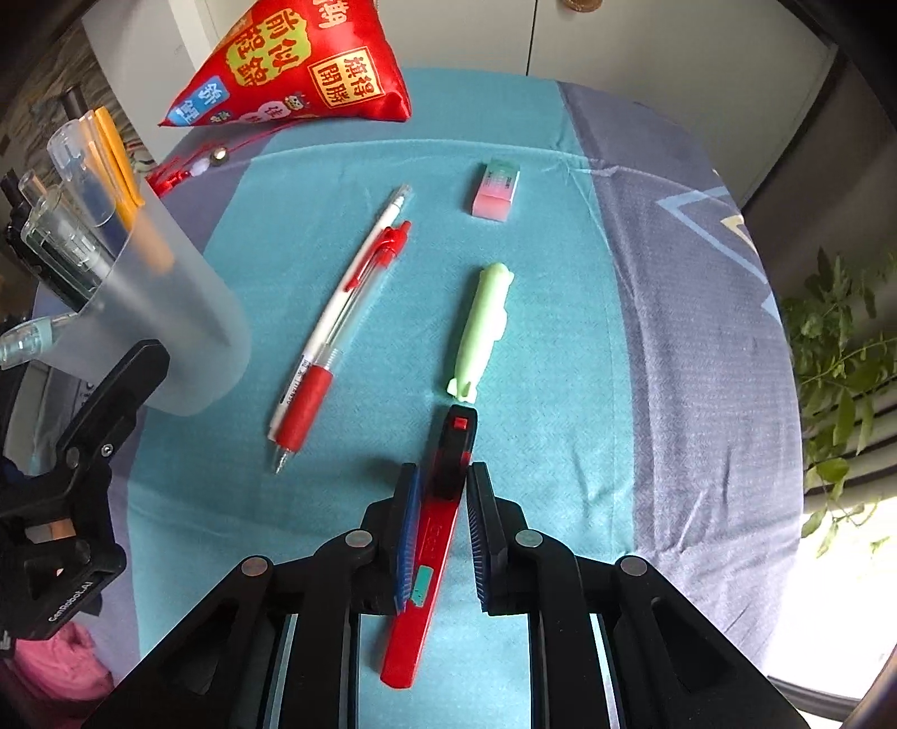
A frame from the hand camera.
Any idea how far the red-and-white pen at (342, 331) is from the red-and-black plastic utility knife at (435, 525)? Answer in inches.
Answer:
3.6 inches
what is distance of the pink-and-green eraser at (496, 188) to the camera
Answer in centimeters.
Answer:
16.8 centimeters
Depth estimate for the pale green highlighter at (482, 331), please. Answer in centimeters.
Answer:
13.9 centimeters
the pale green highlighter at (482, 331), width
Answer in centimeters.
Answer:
1.6 centimeters
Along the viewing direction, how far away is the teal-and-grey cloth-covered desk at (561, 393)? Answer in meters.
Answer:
0.141 meters
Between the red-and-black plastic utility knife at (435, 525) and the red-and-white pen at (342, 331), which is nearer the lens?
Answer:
the red-and-black plastic utility knife
